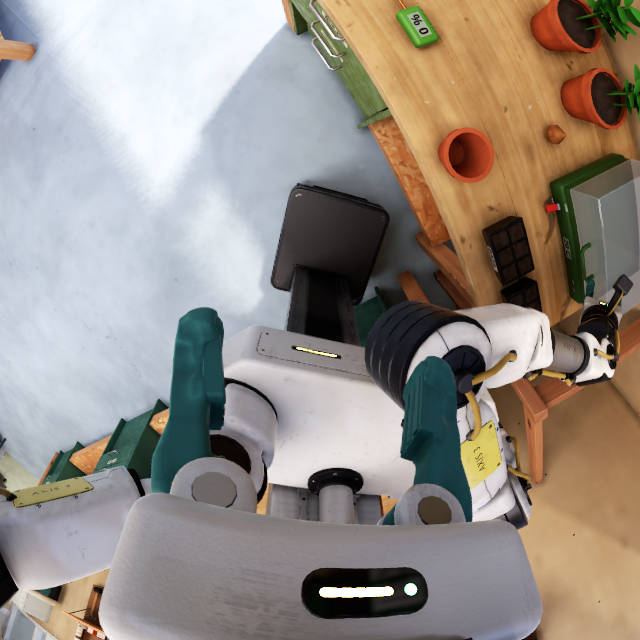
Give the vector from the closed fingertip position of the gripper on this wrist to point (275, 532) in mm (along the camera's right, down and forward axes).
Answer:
(-7, 17, -82)

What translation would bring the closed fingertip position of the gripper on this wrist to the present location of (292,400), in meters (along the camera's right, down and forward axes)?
(-0.033, 0.082, 0.255)

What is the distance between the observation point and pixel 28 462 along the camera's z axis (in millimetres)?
2839

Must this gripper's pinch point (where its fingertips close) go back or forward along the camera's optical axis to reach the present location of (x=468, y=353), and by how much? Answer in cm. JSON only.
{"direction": "forward", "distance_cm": 9.3}

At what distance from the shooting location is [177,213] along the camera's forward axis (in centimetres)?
141.5

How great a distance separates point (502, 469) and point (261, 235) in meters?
1.413

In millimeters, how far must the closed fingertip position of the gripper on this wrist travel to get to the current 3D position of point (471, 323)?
153

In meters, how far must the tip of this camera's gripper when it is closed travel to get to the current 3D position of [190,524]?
0.089

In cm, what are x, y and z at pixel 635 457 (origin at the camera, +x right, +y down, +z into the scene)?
(125.2, 54.6, 75.9)

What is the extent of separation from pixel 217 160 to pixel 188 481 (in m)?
1.517

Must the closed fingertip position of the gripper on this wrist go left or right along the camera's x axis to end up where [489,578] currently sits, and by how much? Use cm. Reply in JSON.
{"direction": "right", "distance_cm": 2.8}

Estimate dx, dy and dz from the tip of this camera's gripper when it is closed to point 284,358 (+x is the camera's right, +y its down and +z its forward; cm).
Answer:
(-4.0, 3.0, 24.3)

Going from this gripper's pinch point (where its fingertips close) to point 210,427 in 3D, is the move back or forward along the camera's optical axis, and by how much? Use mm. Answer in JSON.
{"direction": "back", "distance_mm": 35}

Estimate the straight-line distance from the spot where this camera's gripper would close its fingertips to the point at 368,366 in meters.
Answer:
0.160

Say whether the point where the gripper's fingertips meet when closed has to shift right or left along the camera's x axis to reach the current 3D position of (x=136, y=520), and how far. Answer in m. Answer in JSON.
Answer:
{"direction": "left", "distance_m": 0.026}

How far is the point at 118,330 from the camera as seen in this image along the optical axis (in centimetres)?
175.3

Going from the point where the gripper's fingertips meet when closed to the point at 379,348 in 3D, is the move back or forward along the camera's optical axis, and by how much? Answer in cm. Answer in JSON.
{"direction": "forward", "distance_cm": 13.0}

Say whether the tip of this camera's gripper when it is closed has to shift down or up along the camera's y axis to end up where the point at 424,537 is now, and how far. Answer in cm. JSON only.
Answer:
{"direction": "down", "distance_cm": 2.3}

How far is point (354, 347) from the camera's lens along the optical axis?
425 mm

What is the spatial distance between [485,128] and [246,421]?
642mm
